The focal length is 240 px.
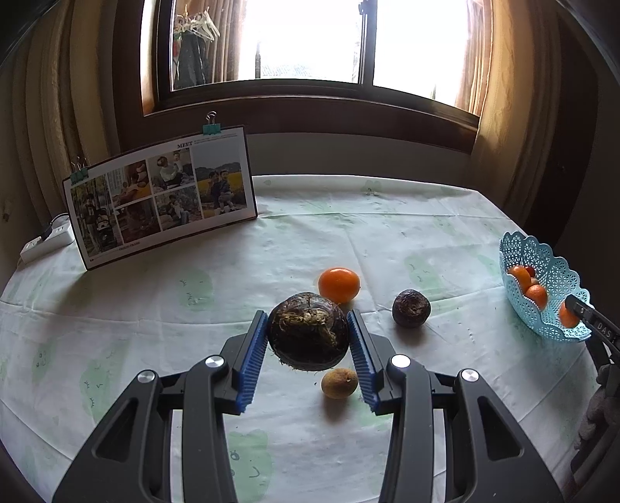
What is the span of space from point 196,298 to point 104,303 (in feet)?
0.434

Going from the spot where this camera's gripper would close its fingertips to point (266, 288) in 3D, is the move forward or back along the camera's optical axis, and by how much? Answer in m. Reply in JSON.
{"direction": "forward", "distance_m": 0.122}

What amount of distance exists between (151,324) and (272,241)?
186mm

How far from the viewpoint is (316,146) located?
2.196 ft

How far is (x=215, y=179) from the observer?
1.017 ft

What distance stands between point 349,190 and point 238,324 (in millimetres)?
328

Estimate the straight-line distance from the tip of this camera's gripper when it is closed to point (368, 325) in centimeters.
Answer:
11.4

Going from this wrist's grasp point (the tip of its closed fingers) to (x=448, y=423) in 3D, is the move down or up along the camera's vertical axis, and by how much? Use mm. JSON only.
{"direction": "down", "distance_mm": 24}

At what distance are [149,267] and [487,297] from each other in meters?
0.447

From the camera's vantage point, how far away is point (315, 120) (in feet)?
2.049

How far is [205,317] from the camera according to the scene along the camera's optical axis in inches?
8.58

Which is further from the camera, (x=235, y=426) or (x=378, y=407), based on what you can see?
(x=235, y=426)

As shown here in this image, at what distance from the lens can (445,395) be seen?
0.062 meters

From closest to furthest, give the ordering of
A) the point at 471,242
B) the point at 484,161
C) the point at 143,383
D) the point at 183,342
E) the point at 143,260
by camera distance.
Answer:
the point at 143,383 → the point at 183,342 → the point at 143,260 → the point at 471,242 → the point at 484,161

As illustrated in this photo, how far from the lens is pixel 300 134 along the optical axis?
2.107 ft

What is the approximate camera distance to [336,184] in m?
0.437

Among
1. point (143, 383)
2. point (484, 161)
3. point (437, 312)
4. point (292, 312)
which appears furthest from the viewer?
point (484, 161)

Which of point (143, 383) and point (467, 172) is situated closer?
point (143, 383)

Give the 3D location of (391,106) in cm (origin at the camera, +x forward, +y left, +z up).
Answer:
(61.9, -26.8, 47.7)

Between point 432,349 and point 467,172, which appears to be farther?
point 467,172

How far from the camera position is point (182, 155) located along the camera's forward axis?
275 millimetres

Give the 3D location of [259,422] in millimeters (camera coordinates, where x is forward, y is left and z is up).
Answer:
(145, 36, -126)

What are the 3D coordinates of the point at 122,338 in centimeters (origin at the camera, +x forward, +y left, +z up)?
(18.1, 19.2, -8.6)

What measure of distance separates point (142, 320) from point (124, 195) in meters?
0.177

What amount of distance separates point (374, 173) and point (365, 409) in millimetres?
737

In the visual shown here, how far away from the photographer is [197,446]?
40 mm

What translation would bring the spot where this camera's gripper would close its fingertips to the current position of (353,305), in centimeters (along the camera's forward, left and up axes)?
(11.0, -4.8, -1.6)
